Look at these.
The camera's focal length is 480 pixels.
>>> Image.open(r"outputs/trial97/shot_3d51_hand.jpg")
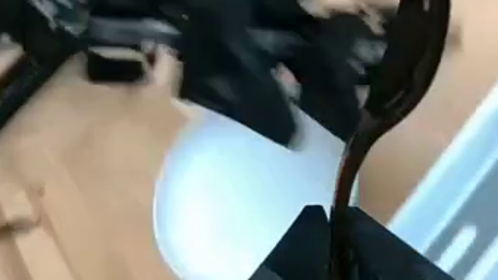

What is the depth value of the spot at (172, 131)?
It's 51.6 centimeters away.
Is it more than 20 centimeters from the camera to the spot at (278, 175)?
Yes
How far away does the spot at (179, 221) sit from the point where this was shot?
44.1 centimeters.
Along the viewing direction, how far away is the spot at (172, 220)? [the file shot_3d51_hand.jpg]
About 44.2 centimeters from the camera.
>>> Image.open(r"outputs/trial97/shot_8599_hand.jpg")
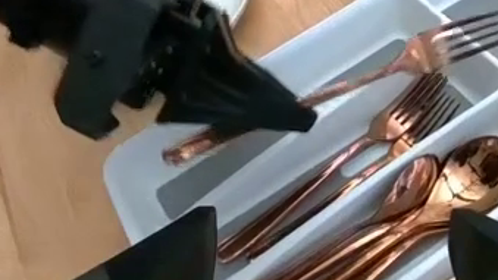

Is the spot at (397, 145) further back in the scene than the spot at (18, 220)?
No
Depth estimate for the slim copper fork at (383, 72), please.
The camera is 32.1 centimeters from the slim copper fork at (383, 72).
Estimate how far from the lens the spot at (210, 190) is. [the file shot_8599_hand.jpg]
It's about 35.4 centimeters away.
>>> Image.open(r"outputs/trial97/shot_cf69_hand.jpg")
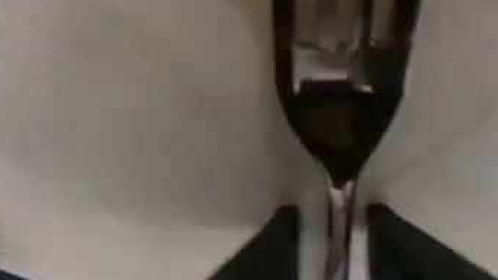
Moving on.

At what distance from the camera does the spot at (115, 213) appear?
I'd say 10.8 centimeters.
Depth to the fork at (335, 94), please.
It's 7.6 centimeters away.
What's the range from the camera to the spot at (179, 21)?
Roughly 7.2 centimeters from the viewpoint.
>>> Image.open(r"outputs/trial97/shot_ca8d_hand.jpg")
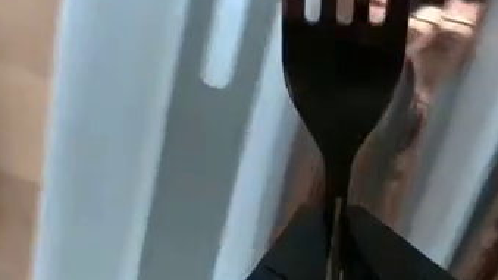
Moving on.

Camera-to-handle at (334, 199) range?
The depth is 10.5 centimeters.
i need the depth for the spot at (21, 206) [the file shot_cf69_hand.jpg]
The camera is 11.0 centimeters from the spot at (21, 206).
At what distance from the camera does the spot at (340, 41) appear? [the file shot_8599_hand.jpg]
The spot at (340, 41) sits about 36.4 centimeters away.
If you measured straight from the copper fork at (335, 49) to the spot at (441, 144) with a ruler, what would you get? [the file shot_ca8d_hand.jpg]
It's about 6.0 centimeters.
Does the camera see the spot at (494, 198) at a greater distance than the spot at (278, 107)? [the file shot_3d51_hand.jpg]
Yes
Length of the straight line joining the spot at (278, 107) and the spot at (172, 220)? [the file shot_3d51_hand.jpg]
26.6 centimeters
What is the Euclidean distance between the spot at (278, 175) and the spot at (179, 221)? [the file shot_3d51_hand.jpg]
Best guess: 10.1 centimeters.
